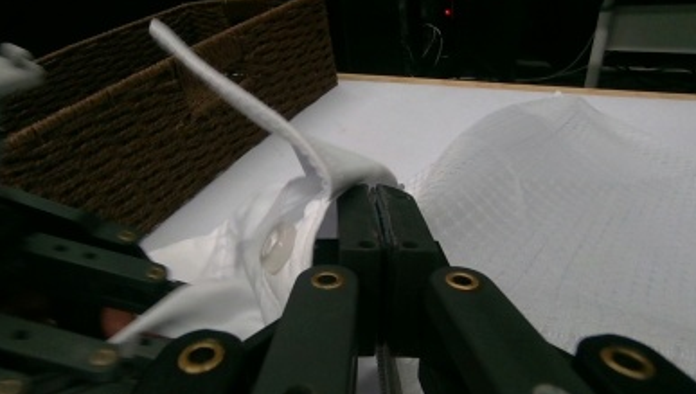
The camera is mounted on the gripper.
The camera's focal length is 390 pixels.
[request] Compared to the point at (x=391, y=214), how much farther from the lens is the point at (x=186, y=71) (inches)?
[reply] 9.6 inches
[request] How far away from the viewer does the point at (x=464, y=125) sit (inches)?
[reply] 14.9 inches
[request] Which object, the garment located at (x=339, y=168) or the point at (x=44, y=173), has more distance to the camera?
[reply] the point at (x=44, y=173)
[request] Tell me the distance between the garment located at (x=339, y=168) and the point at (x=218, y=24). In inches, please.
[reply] 21.3 inches
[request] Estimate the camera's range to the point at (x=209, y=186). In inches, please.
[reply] 15.1 inches
